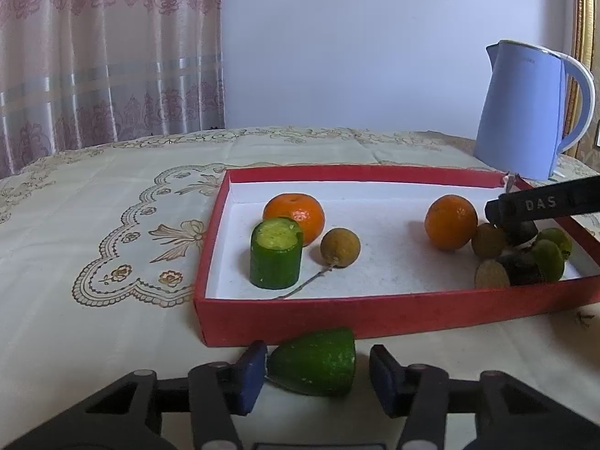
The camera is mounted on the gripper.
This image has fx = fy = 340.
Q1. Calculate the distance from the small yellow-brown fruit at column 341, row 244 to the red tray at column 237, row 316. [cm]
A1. 9.1 cm.

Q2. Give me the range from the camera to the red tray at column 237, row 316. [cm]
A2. 15.9 cm.

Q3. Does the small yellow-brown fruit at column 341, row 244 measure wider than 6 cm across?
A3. No.

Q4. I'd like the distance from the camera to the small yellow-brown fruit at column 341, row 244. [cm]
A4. 22.2 cm.

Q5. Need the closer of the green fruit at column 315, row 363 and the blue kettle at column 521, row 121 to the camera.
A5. The green fruit.

